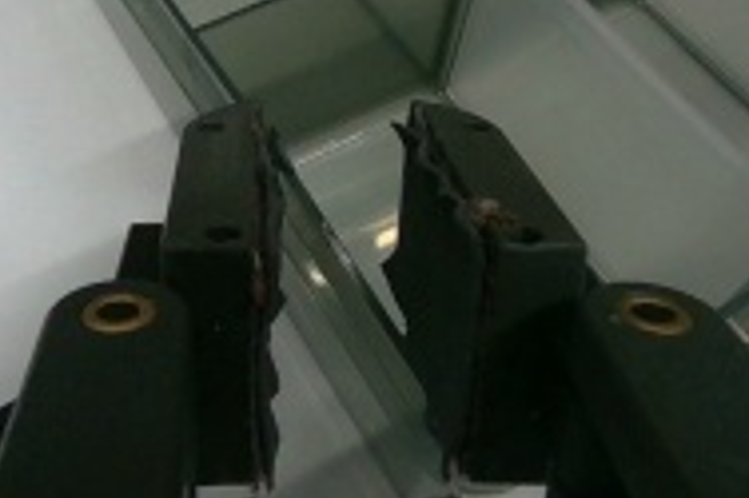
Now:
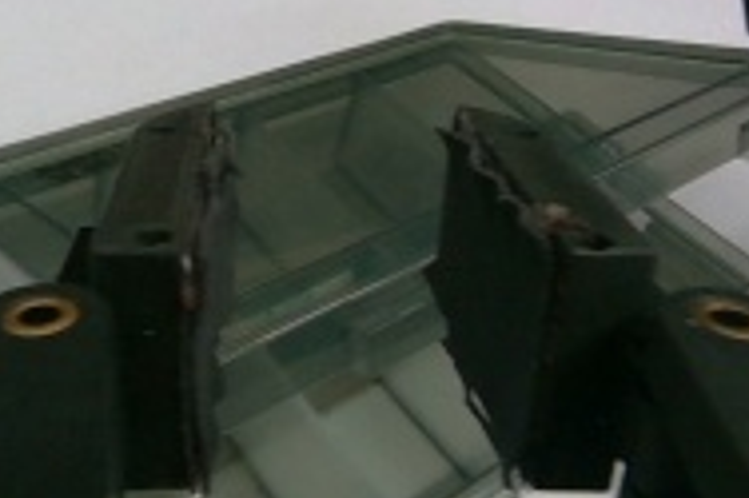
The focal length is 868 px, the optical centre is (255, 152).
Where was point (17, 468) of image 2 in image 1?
on the gripper
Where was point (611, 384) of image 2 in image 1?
on the gripper
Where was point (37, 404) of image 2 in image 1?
on the gripper
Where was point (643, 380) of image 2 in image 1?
on the gripper
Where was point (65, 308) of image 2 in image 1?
on the gripper
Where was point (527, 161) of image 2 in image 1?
on the gripper
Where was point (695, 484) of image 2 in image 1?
on the gripper
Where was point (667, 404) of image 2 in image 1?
on the gripper
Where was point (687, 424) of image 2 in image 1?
on the gripper
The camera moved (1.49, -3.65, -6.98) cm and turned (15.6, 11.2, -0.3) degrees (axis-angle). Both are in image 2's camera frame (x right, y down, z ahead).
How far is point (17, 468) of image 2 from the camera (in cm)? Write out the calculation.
In image 1: it moves with the camera, so can't triangulate
Depth by eye ≈ 5.6 cm
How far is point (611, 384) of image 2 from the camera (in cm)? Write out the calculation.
In image 1: it moves with the camera, so can't triangulate
Depth by eye ≈ 7.8 cm
